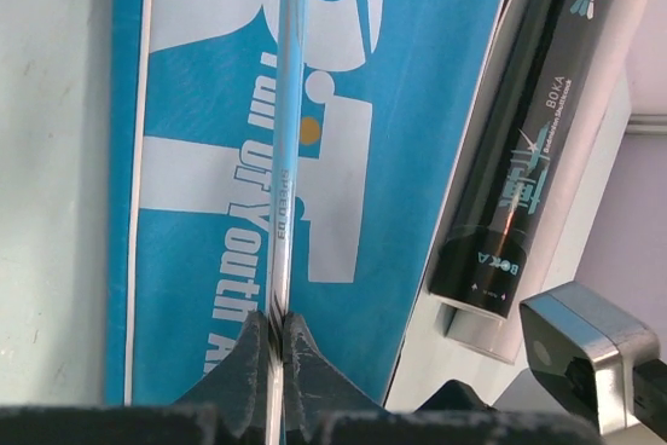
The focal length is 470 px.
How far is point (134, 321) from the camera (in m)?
0.19
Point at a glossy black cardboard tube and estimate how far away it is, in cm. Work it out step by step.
Position in the image: (486, 249)
Edge pixels: (487, 123), (562, 149)
Apparent size = √((562 - 487)² + (149 - 123)²) = 79 px
Actual size ≈ 6.4 cm
Distance = focal length · actual size / apparent size = 470 · 6.4 / 79 = 38.1 cm
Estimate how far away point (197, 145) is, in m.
0.19
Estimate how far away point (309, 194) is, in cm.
20.9
